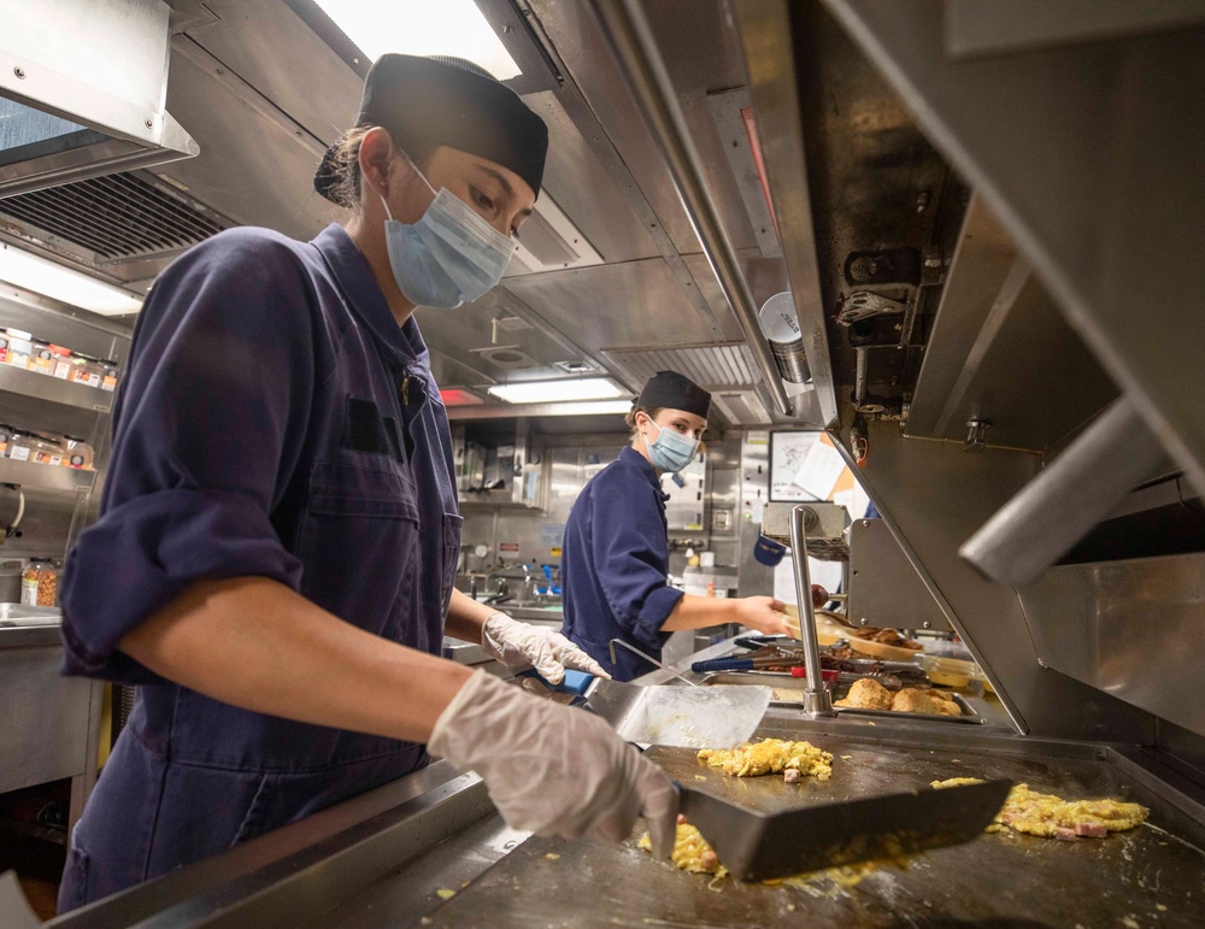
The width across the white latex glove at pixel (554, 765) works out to 3.3 inches.
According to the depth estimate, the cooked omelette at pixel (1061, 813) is 30.0 inches from the camera.
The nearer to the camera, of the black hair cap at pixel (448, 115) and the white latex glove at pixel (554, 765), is the white latex glove.
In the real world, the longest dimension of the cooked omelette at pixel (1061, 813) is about 7.8 inches.
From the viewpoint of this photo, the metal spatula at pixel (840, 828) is 20.8 inches away.
